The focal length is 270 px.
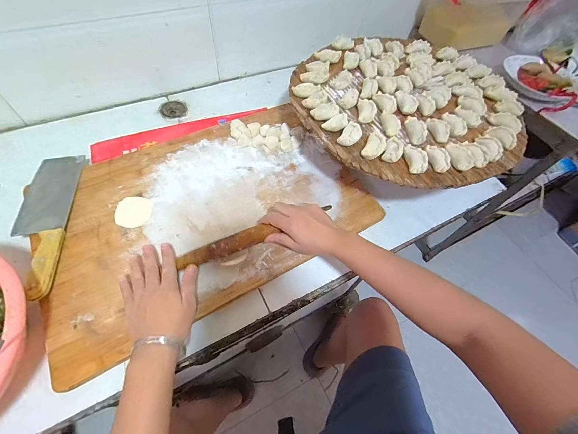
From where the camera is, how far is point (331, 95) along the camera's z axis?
1.778ft

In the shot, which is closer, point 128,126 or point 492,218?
point 128,126

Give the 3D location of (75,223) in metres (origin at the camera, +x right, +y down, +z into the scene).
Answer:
(-0.356, 0.011, 0.451)

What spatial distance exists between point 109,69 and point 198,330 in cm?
59.7

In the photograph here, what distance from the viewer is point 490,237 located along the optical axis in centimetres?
135.7

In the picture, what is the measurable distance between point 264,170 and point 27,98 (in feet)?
1.683

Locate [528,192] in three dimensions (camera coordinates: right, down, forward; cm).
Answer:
(98.3, -10.2, 110.9)

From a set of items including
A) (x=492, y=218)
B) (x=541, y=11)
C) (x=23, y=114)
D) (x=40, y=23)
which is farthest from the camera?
(x=492, y=218)

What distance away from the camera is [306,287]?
46.0 centimetres

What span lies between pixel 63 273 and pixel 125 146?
0.292m

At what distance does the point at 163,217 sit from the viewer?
0.476m

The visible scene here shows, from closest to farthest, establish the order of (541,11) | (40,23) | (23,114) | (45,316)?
(45,316)
(40,23)
(23,114)
(541,11)

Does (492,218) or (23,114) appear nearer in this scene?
(23,114)

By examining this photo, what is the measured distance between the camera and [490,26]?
924mm

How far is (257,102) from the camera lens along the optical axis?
27.92 inches

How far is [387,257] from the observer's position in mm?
381

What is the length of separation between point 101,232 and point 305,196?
359 mm

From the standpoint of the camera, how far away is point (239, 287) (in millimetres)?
424

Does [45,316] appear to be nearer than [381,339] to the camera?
Yes

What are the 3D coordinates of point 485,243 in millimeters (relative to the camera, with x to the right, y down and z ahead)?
(1000, 134, 1372)

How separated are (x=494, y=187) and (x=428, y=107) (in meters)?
0.251

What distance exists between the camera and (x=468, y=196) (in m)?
0.580

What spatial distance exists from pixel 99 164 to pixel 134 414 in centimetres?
44.4
